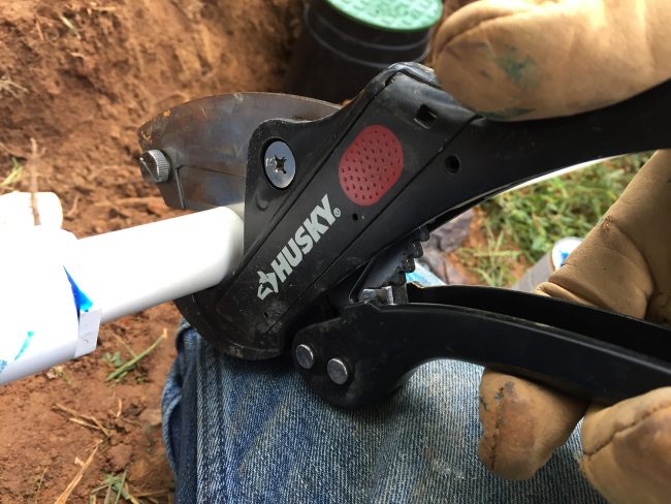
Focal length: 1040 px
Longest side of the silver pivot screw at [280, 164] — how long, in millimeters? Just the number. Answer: 16
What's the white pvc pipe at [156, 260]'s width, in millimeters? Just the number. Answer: 26
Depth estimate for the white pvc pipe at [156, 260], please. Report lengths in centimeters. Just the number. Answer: 34.4
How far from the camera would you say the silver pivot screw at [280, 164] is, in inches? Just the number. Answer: 13.8
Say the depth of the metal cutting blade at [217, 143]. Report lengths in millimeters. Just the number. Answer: 383
